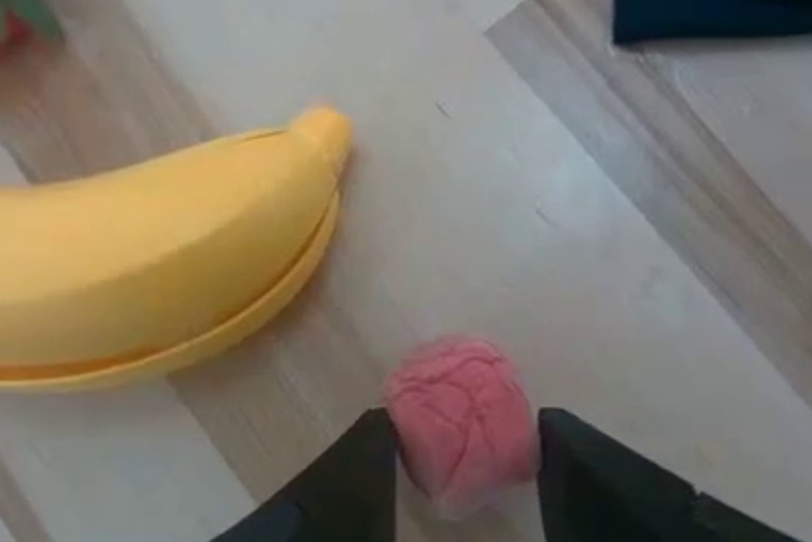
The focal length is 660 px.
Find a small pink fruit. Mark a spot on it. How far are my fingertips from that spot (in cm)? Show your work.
Where the fingertips would meet: at (470, 432), depth ≈ 10.9 cm
Small pink fruit: at (460, 418), depth ≈ 10.0 cm
Ahead = object depth - fingertip depth = 10.0 - 10.9 = -0.9 cm
Right of the fingertips ≈ -0.2 cm
Down from the fingertips ≈ -0.4 cm
Total distance = √(ahead² + right² + down²) = √((-0.9)² + (-0.2)² + (-0.4)²) = 1.0 cm
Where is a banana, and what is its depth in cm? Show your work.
Location: (91, 256)
Edge pixels: (86, 177), (121, 359)
Size in the image = √((121 - 86)² + (359 - 177)²) = 185 px
Real size ≈ 3.0 cm
Depth = focal length × real size / size in the image = 660 × 3.0 / 185 = 10.7 cm
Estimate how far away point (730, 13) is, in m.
0.119
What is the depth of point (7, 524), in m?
0.131
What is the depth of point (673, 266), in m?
0.121
